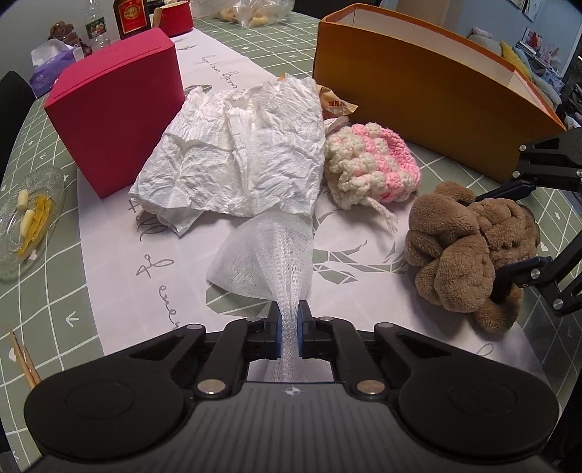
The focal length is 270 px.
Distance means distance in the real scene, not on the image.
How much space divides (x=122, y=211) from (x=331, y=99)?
8.92 inches

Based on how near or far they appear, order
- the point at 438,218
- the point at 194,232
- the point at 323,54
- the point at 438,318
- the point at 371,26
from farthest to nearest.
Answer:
the point at 371,26 → the point at 323,54 → the point at 194,232 → the point at 438,318 → the point at 438,218

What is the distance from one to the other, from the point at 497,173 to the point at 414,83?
0.492ft

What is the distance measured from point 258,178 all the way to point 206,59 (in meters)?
0.368

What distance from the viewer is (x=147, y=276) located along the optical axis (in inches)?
7.31

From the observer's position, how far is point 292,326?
0.136m

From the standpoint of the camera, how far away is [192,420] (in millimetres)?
46

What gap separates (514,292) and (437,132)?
188 mm

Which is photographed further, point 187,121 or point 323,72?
point 323,72

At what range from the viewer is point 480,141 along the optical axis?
0.767 feet

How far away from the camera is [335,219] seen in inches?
8.58

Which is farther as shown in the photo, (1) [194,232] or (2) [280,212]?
(1) [194,232]

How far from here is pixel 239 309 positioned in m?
0.178

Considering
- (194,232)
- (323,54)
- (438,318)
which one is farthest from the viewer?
(323,54)

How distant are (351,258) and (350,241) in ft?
0.047

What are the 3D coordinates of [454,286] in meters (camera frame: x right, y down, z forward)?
(0.098, 0.026, 0.141)

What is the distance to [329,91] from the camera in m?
0.237

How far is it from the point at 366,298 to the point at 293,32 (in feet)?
1.954

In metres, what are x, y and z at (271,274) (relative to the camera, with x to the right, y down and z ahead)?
(-0.011, 0.018, 0.154)

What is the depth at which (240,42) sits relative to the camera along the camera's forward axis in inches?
17.29

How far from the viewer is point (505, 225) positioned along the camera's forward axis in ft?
0.487

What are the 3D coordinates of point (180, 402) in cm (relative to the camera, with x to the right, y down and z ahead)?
(-2.5, 3.6, 5.0)
